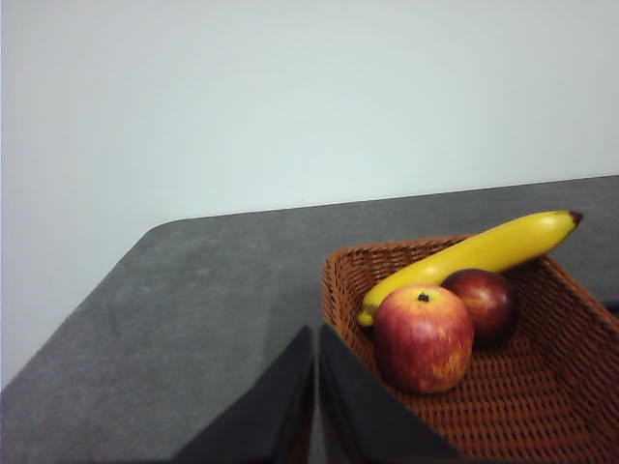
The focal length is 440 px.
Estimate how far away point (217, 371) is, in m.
0.373
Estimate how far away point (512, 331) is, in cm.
33.7
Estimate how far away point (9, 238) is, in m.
0.739
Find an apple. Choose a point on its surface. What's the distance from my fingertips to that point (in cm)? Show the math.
Where the fingertips would meet: pixel (320, 338), depth ≈ 12.3 cm
Apple: pixel (422, 323), depth ≈ 29.4 cm
Forward = object depth - fingertip depth = 29.4 - 12.3 = 17.1 cm
Right of the fingertips ≈ 6.9 cm
Down from the fingertips ≈ 3.1 cm
Straight-line distance = √(forward² + right² + down²) = √(17.1² + 6.9² + 3.1²) = 18.7 cm
